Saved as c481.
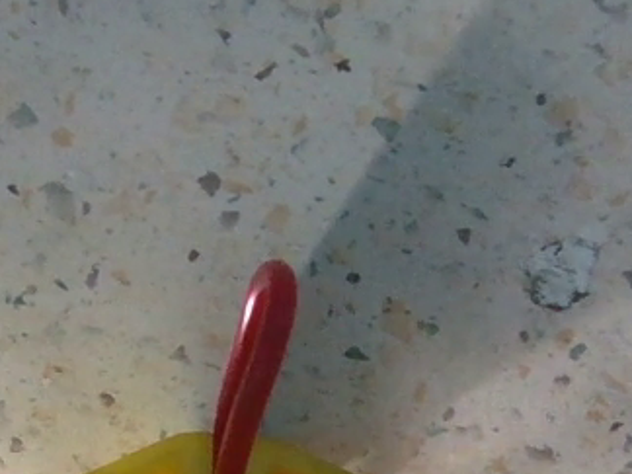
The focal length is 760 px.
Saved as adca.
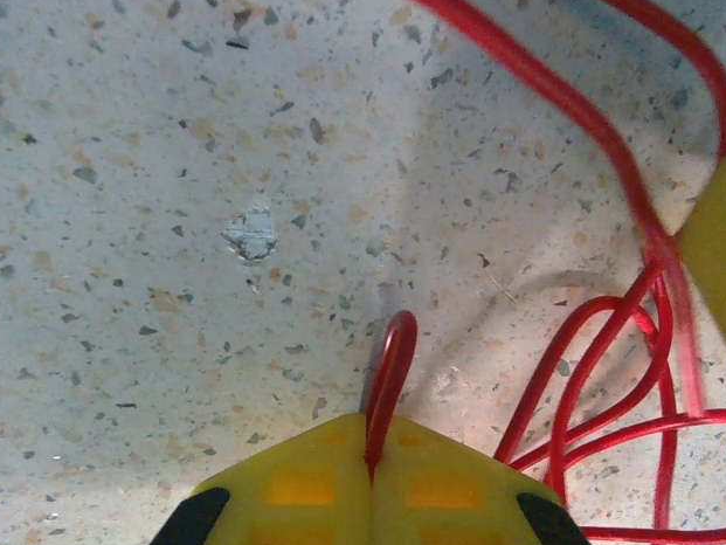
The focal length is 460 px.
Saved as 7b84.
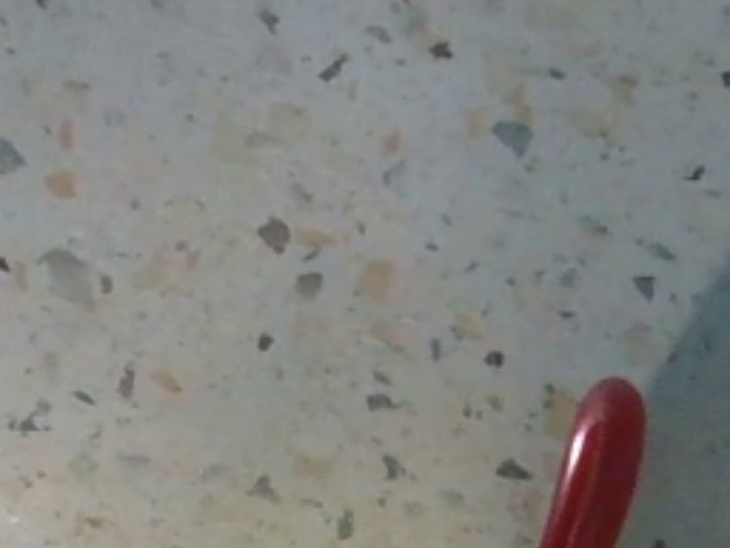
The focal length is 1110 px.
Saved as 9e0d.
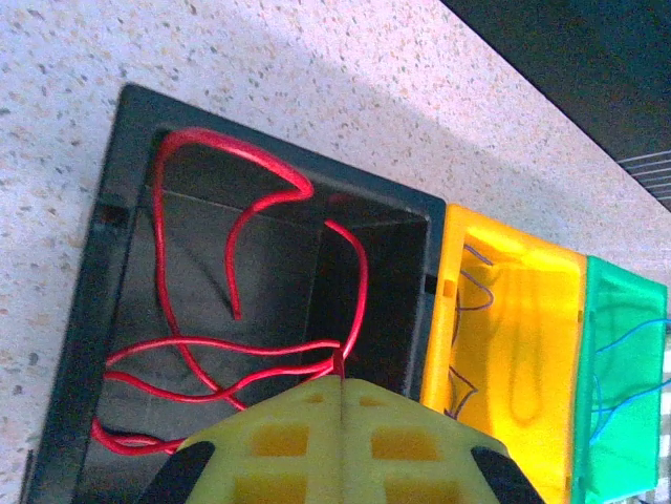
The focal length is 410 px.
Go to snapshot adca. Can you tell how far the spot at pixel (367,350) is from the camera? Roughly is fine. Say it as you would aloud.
Eighty-eight millimetres.
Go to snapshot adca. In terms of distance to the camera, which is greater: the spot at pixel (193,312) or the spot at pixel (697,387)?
The spot at pixel (697,387).
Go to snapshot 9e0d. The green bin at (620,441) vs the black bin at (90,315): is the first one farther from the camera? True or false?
True.
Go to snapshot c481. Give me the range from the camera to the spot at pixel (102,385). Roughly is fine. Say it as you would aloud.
Ninety millimetres.
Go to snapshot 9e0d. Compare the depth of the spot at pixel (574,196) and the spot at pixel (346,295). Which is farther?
The spot at pixel (574,196).
